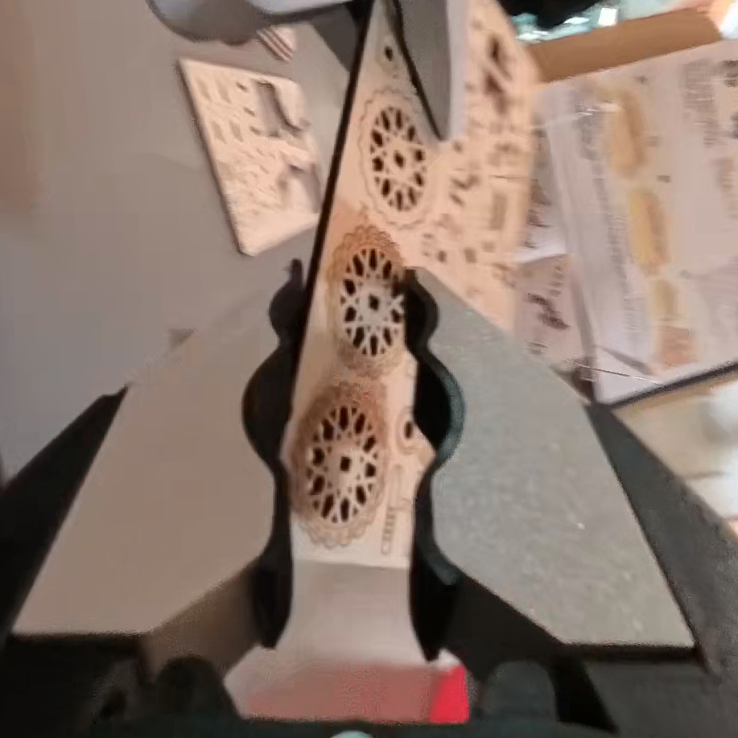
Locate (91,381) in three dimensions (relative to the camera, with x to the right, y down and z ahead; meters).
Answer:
(-0.082, 0.002, 0.191)

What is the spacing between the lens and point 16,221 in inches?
6.81

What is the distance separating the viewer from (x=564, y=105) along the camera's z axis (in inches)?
20.98

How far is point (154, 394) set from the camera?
94 millimetres

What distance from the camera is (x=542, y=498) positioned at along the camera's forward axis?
0.08 metres

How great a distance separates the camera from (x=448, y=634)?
76 millimetres

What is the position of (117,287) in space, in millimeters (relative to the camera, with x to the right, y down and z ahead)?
(-83, -28, 211)

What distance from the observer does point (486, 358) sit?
4.04 inches

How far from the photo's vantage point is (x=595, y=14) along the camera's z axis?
2860mm

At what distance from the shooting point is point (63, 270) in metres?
0.19

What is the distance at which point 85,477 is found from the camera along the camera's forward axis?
0.266 feet
